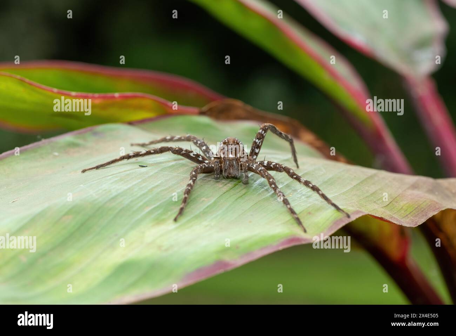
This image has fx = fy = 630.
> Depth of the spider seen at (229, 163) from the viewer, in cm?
Roughly 14.9 centimeters.
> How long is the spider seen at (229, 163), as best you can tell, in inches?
My estimate is 2.6 inches.
